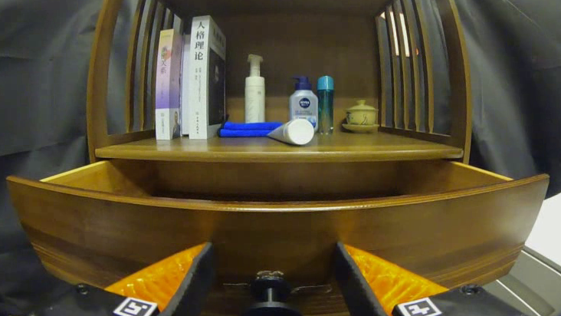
[request] Range to the surface at (329, 226)?
A. 5.5 in
B. 3.5 in
C. 2.2 in
[reply] A
[request] how far is it the surface at (192, 209) to the folded blue cloth at (247, 126)
A. 20.9 in
B. 14.2 in
[reply] B
[request] please estimate depth for the countertop stand books at (191, 81)
A. 16.5 in
B. 61.1 in
C. 8.6 in
D. 31.7 in
[reply] A
[request] If you stretched a string from the white pump bottle at (254, 90) straight to the white tube at (293, 132), how long would it be?
A. 17.6 in
B. 9.3 in
C. 4.9 in
D. 2.6 in
[reply] B
